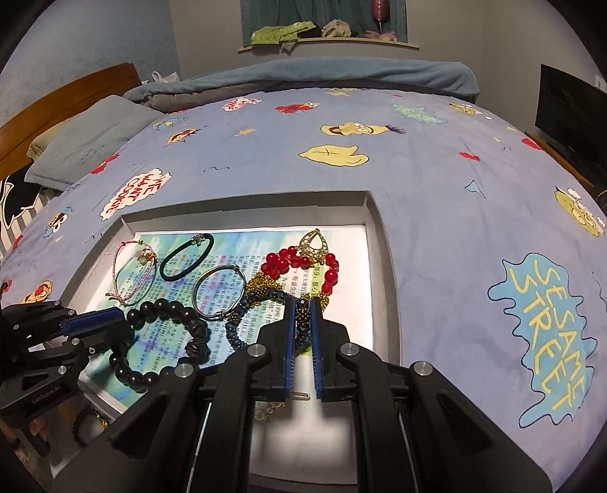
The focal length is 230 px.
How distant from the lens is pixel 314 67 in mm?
804

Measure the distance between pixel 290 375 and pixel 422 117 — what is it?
593 mm

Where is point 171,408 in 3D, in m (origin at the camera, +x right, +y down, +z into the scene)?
(-0.037, 0.045, 0.047)

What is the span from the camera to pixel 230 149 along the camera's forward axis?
0.398 meters

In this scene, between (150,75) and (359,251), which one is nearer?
(359,251)

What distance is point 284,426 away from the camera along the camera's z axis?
0.318 feet

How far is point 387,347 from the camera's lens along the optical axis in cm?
10.2

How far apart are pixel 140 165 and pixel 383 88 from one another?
0.944 meters

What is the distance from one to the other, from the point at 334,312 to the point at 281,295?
1.50 inches

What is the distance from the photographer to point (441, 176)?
0.813 ft

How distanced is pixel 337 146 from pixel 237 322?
29.8cm

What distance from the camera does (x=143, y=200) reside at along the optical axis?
317 mm

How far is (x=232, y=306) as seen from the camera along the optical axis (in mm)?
157

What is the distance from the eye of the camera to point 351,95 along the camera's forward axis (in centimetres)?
65.7

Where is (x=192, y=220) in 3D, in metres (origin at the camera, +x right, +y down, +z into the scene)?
(-0.110, -0.029, 0.220)

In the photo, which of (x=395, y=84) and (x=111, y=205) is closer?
(x=111, y=205)

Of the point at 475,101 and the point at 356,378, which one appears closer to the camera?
the point at 356,378

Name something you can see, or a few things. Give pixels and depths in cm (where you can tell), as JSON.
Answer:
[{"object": "dark bead strand", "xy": [86, 420]}, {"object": "pillow", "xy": [82, 144]}, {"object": "big black bead bracelet", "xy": [190, 321]}, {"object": "blue cartoon bedspread", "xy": [455, 190], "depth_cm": 22.3}, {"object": "grey tray", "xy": [382, 243], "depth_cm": 13.9}, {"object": "dark blue beaded bracelet", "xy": [233, 325]}]
